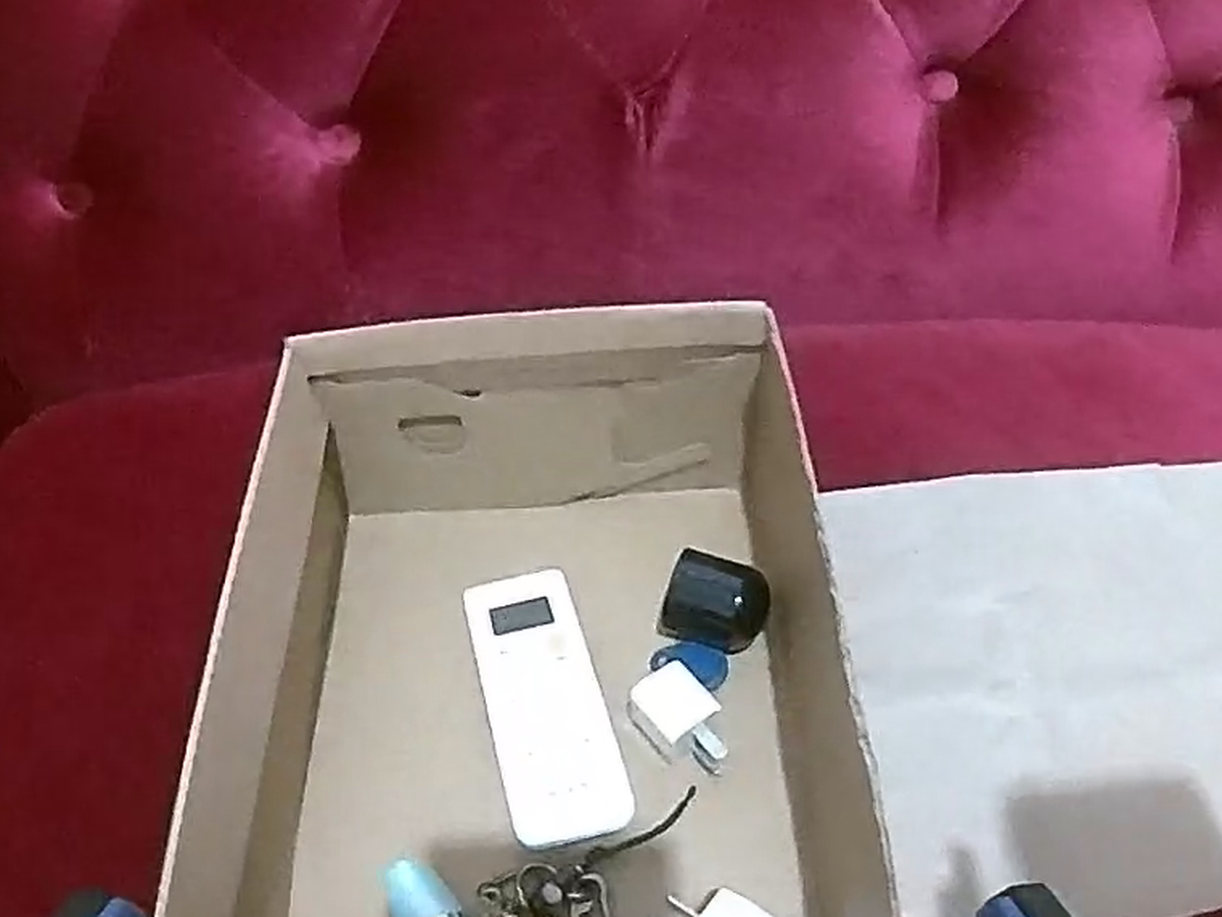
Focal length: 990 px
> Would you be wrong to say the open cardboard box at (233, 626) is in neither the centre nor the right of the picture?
no
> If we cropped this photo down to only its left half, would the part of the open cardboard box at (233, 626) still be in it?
yes
